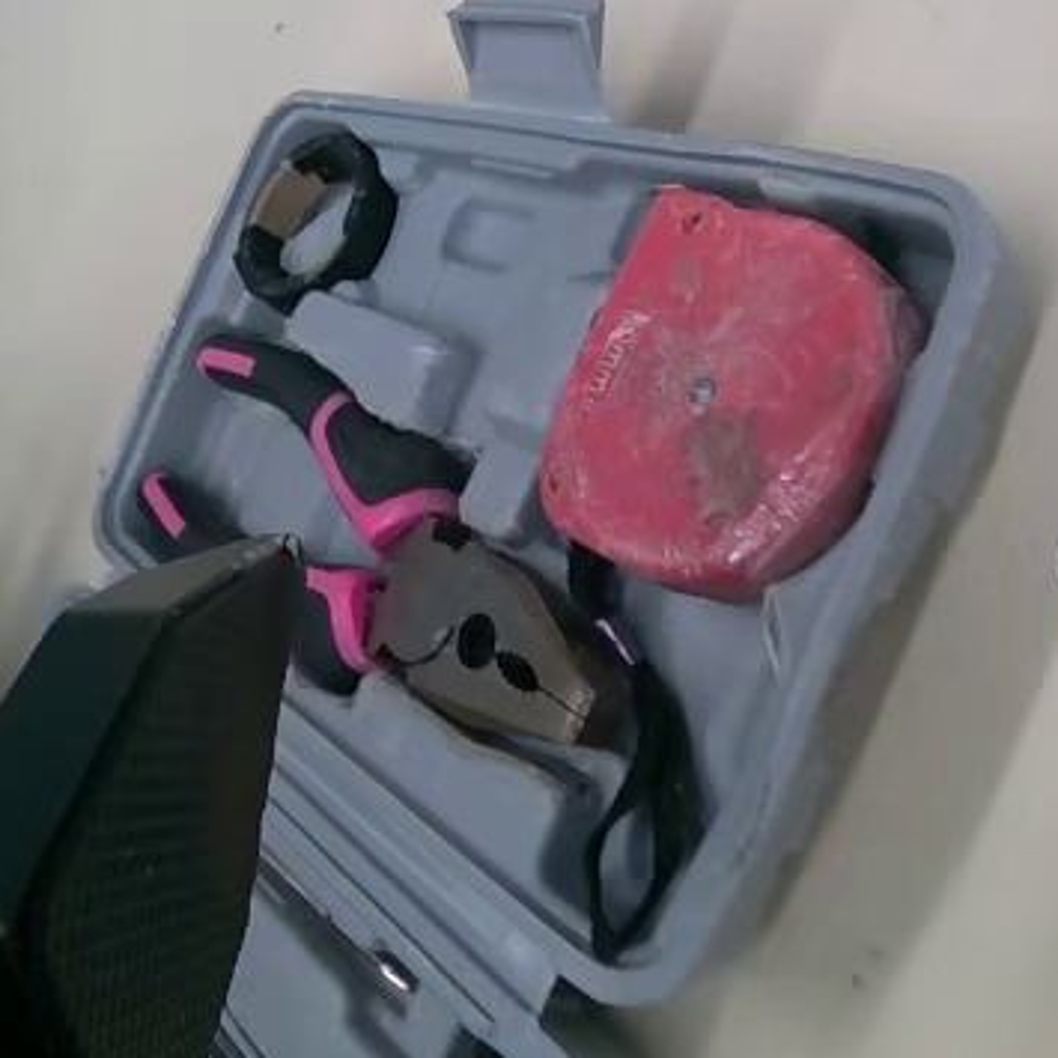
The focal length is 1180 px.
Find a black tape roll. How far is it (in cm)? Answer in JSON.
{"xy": [332, 165], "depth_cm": 28.4}
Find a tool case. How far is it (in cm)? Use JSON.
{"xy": [430, 838], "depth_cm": 19.4}
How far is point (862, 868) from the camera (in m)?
0.17
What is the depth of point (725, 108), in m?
0.23
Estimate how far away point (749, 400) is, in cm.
17.4
